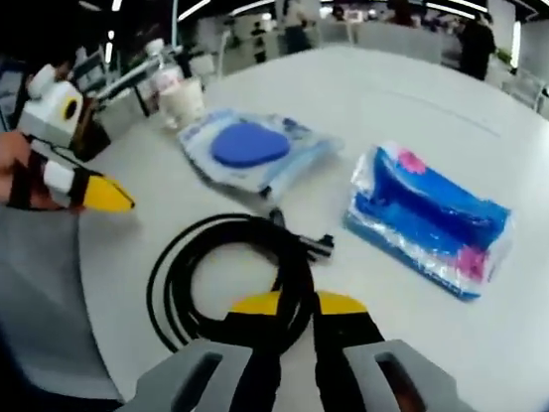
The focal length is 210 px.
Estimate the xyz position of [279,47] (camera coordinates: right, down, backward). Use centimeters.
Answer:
(2.9, -285.0, -301.2)

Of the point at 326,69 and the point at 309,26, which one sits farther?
the point at 309,26

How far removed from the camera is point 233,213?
0.17m

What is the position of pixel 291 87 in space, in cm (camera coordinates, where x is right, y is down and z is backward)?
(3.1, -24.0, -38.1)

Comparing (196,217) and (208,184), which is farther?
(208,184)

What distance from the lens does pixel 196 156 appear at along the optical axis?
0.24 metres

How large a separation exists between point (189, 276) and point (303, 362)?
0.318ft

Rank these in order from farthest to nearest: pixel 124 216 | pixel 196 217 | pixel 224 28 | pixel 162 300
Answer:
pixel 224 28 > pixel 124 216 > pixel 196 217 > pixel 162 300

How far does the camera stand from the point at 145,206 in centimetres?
21.5

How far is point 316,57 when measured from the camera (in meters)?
0.62

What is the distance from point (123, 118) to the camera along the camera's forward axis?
1296 millimetres

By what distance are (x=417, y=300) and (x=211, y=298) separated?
0.451 ft

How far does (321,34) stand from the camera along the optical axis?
2.08 meters

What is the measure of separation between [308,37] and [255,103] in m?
3.36

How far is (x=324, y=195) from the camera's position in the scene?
0.18 meters

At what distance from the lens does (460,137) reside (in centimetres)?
19.8

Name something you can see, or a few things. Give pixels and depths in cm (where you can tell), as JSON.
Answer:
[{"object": "blue tissue pack", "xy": [431, 221], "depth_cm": 12.5}, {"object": "clear bottle", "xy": [166, 76]}, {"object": "coiled black cable", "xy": [224, 275]}, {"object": "paper cup", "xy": [183, 102], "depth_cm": 26.8}, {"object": "wet-wipe packet", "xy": [257, 151], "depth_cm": 21.6}, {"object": "white counter", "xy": [431, 114], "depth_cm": 24.6}]

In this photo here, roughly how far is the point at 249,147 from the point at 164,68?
24.0cm
